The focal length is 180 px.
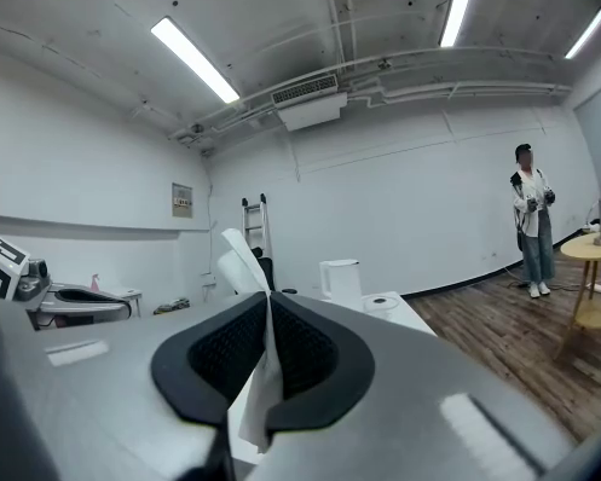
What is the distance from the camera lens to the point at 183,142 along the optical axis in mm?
2256

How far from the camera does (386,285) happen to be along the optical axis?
2402 millimetres

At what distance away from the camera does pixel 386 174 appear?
2.291 meters

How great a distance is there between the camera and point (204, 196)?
2.844 meters

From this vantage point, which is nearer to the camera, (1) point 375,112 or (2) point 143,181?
(2) point 143,181

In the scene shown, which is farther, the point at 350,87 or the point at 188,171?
the point at 188,171

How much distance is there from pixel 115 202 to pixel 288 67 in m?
2.715

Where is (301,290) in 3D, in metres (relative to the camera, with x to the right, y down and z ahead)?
(0.025, 0.726, 2.677)

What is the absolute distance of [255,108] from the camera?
205.3 centimetres

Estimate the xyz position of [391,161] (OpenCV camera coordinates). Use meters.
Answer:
(1.265, -1.024, 2.257)

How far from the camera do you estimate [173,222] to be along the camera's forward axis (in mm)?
2237

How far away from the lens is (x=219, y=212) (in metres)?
2.919

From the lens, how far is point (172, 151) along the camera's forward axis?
2153 millimetres

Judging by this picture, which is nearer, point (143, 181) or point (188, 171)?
point (143, 181)

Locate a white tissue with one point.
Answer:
(258, 394)

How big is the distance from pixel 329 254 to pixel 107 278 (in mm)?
2753

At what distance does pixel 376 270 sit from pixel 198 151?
135.11 inches

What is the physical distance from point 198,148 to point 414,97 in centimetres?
344.4
